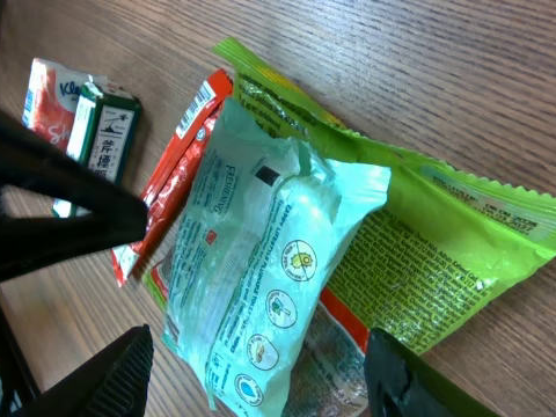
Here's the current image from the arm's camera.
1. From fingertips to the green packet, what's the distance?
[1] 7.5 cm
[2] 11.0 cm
1
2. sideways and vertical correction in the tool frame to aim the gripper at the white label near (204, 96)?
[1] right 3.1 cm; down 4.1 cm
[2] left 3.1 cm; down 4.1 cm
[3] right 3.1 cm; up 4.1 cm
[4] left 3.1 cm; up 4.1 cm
4
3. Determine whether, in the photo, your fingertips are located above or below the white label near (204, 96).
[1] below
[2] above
1
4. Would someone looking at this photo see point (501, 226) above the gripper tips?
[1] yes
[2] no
1
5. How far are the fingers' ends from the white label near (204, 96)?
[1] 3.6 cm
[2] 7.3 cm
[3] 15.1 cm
3
